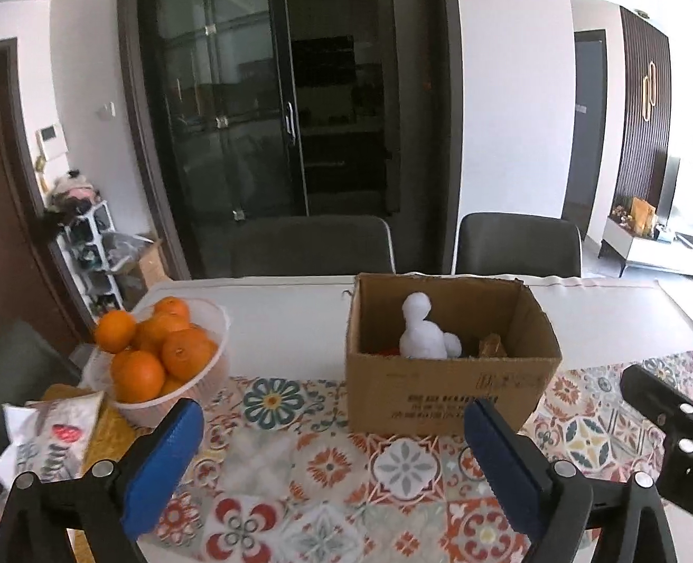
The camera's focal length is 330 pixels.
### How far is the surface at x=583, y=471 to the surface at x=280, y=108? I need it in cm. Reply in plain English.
The actual distance between the surface at x=583, y=471 and the surface at x=280, y=108 is close to 161 cm.

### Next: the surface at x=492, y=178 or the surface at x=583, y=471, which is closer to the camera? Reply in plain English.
In this photo, of the surface at x=492, y=178 and the surface at x=583, y=471, the one closer to the camera is the surface at x=583, y=471.

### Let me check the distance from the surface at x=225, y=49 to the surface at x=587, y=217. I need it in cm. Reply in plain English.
Straight-line distance, the surface at x=225, y=49 to the surface at x=587, y=217: 324 cm.

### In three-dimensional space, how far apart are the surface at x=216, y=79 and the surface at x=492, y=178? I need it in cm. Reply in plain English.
The distance separating the surface at x=216, y=79 and the surface at x=492, y=178 is roughly 139 cm.

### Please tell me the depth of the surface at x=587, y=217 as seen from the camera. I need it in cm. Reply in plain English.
Looking through the camera, the surface at x=587, y=217 is about 252 cm away.

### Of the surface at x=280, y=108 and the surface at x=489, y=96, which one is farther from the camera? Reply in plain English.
For the surface at x=489, y=96 versus the surface at x=280, y=108, the deeper object is the surface at x=280, y=108.

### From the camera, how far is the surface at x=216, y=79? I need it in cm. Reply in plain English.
The depth at the surface at x=216, y=79 is 125 cm.

